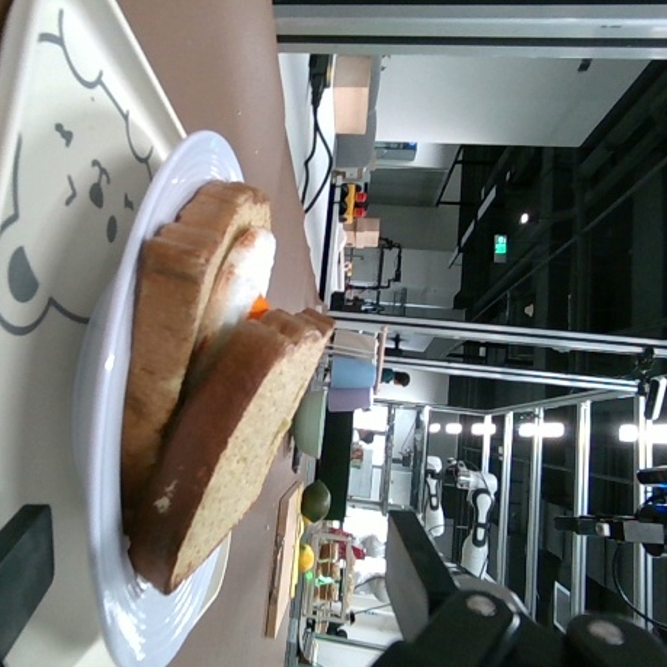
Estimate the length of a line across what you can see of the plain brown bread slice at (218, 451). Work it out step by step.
True size ≈ 11.3 cm
Edge pixels: (158, 587), (282, 311)
Size in the image = √((282 − 158)² + (587 − 311)²) = 303 px
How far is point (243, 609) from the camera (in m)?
0.676
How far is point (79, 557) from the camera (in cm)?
21.9
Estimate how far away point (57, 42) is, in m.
0.174
